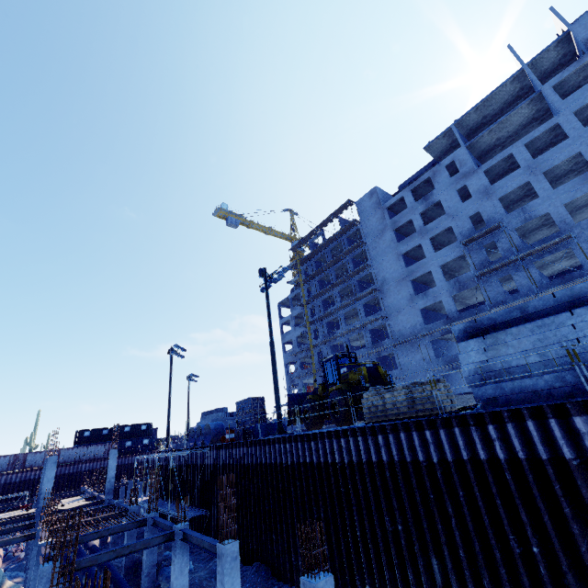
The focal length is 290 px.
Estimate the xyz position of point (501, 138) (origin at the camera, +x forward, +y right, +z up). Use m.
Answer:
(34.81, 24.53, 18.44)

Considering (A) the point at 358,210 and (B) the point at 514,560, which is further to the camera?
(A) the point at 358,210

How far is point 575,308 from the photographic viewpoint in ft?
28.1

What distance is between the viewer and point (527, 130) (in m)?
34.2

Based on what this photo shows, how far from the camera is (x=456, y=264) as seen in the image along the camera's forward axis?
120ft

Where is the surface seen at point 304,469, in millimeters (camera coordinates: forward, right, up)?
(14242, 512, -8523)

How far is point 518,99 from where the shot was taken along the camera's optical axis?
34969 millimetres

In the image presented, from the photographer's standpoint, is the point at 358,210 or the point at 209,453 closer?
the point at 209,453

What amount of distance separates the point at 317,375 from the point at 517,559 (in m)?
41.2

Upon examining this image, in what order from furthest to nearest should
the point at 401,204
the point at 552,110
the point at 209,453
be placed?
1. the point at 401,204
2. the point at 552,110
3. the point at 209,453

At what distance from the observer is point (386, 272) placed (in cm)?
4100

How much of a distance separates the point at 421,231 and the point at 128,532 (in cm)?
4104

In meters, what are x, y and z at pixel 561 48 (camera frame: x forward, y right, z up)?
(30.38, 27.67, 25.39)

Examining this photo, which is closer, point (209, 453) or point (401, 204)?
point (209, 453)

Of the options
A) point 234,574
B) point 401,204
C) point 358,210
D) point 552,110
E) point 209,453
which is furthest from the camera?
point 358,210

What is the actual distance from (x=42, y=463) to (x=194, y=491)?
128 ft

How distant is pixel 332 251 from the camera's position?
173ft

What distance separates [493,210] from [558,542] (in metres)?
32.3

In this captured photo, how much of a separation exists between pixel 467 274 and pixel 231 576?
33120 millimetres

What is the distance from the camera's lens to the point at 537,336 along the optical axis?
8656 millimetres

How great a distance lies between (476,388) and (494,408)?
28.5 inches

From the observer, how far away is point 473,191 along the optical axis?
110 ft

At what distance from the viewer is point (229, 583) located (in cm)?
1022
